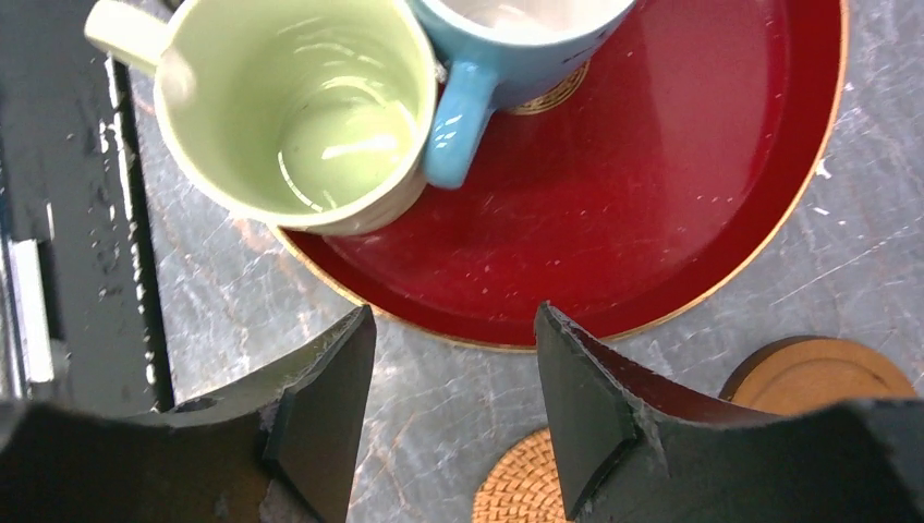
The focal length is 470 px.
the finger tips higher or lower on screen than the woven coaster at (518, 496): higher
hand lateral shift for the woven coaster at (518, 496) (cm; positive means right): 3.1
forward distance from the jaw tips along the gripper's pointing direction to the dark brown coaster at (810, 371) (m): 0.027
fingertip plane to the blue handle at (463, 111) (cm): 5.1
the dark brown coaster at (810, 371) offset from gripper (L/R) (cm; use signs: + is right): 18.1
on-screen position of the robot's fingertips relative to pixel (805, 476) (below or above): above
